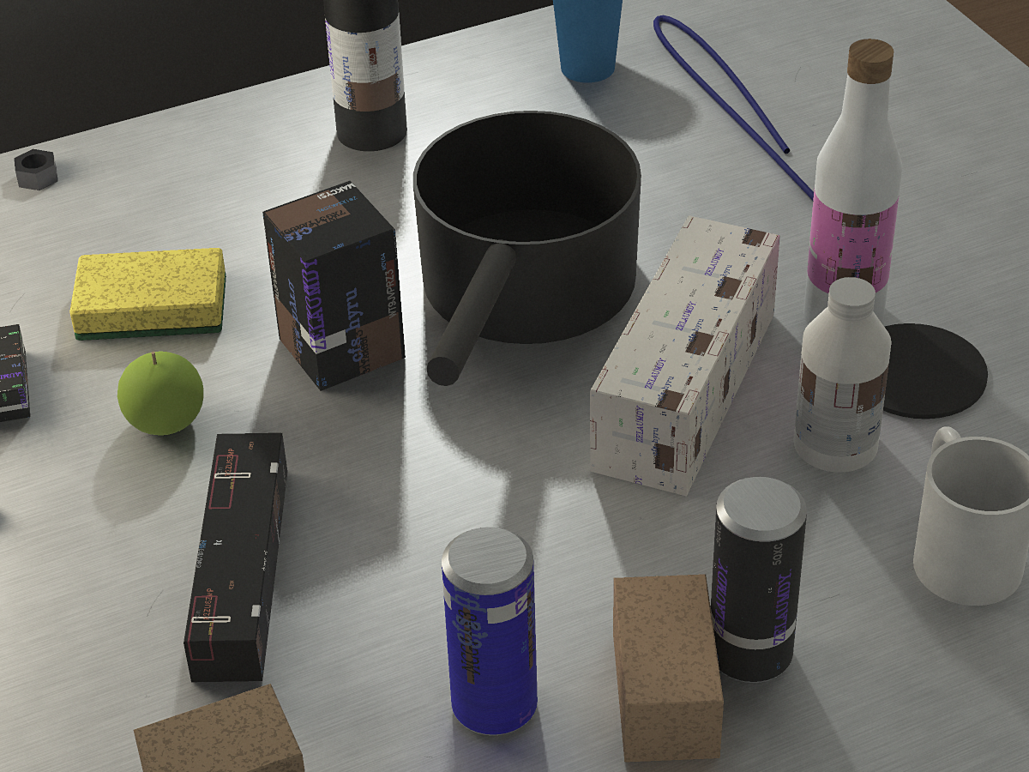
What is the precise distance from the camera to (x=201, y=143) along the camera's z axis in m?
1.73

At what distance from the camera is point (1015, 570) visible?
4.283 feet

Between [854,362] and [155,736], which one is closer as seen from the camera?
[155,736]

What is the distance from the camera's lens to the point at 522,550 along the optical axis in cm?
117.6

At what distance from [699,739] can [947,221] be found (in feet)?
1.90

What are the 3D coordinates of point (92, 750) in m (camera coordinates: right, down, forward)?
(-0.257, 0.222, 1.245)

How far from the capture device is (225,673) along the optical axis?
127.7 centimetres

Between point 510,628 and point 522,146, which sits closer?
point 510,628

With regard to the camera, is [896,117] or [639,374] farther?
[896,117]

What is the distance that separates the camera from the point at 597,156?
1.58 meters

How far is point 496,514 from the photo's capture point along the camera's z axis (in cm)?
138.8

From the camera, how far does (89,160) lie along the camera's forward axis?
5.620 feet

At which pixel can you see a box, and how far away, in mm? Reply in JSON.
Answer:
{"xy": [237, 559], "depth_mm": 1309}

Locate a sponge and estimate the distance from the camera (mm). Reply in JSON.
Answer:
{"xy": [148, 294], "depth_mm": 1531}

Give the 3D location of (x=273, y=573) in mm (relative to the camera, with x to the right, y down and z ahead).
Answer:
(-158, 123, 1343)

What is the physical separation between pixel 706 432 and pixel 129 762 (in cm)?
44.7

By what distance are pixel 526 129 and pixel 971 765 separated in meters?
0.62

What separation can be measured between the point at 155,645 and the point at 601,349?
16.06 inches

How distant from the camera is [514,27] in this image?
1854 millimetres
